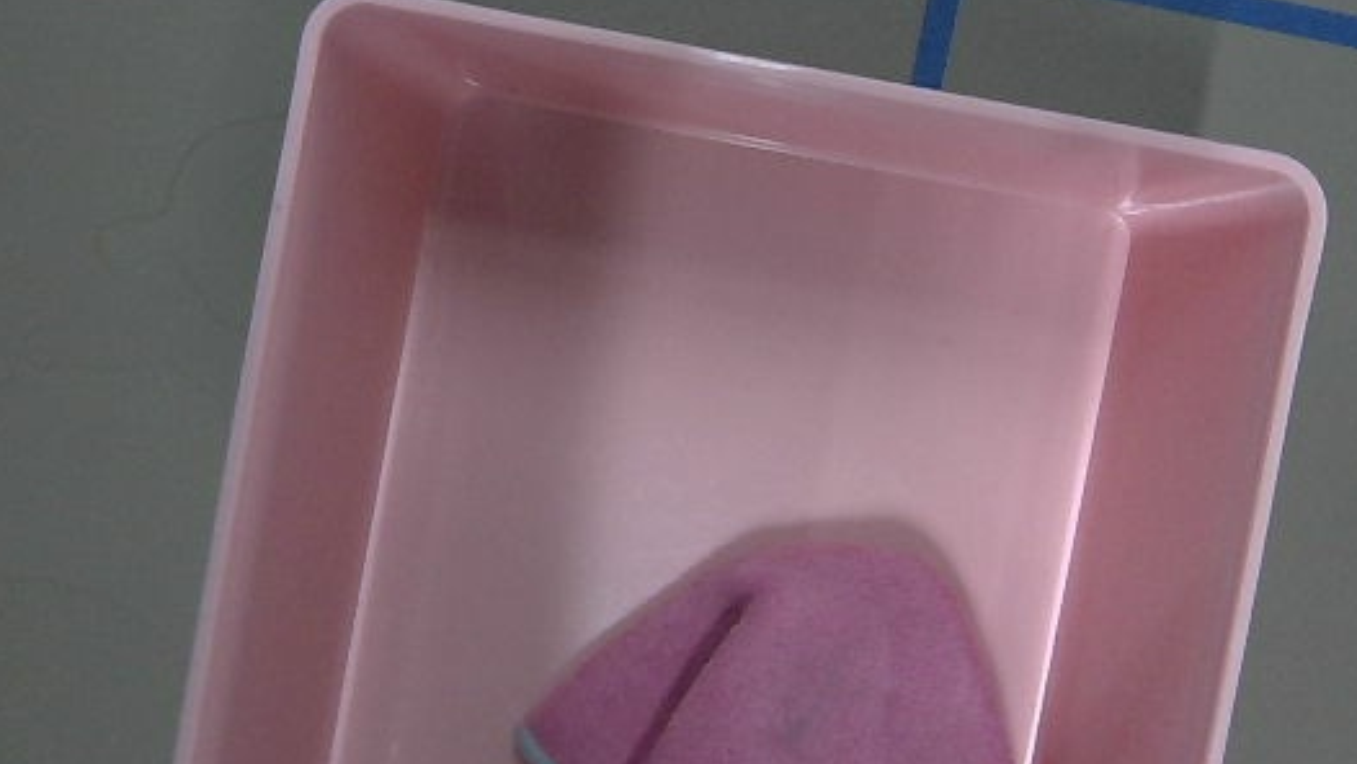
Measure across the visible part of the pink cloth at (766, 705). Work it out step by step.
Real size ≈ 14.6 cm
Opposite edges: (537, 705), (999, 705)
Size in pixels = 999 − 537 = 462 px
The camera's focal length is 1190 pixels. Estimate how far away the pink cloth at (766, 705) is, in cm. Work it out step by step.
Distance = focal length × real size ÷ size in pixels = 1190 × 14.6 ÷ 462 = 37.6 cm
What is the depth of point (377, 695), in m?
0.380
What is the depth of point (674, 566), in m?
0.382
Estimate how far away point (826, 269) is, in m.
0.378
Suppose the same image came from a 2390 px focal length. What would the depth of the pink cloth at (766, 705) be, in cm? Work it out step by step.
Distance = focal length × real size ÷ size in pixels = 2390 × 14.6 ÷ 462 = 75.5 cm
